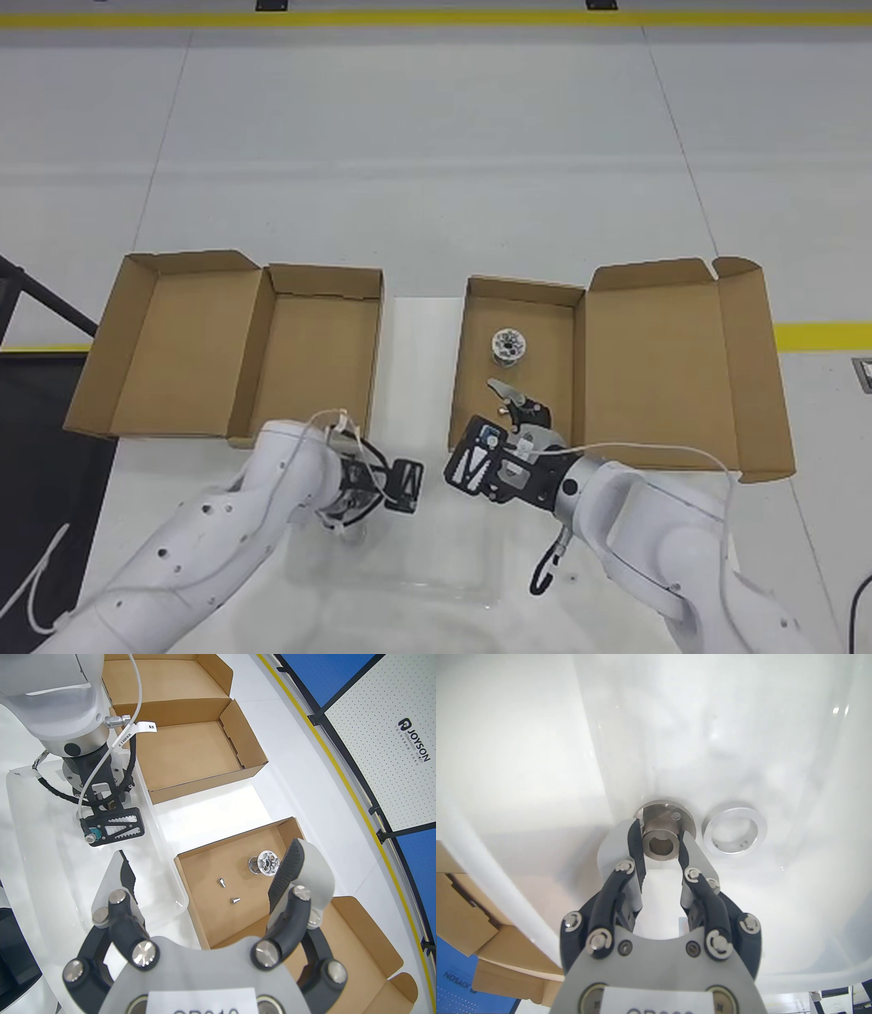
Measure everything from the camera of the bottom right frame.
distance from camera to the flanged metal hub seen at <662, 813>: 13.0 cm
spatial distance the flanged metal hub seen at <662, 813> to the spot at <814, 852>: 15.3 cm
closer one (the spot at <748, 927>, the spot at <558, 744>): the spot at <748, 927>
